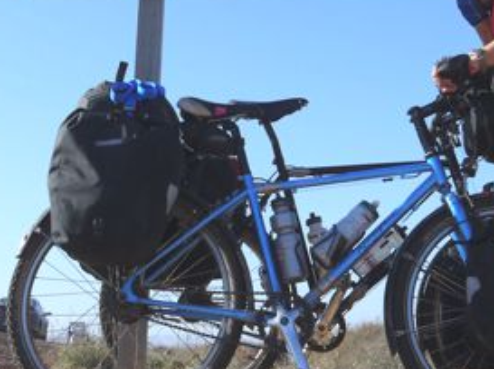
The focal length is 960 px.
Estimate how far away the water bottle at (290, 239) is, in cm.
383.6
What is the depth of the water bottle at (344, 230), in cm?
384.8
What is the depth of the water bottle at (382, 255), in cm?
381.6
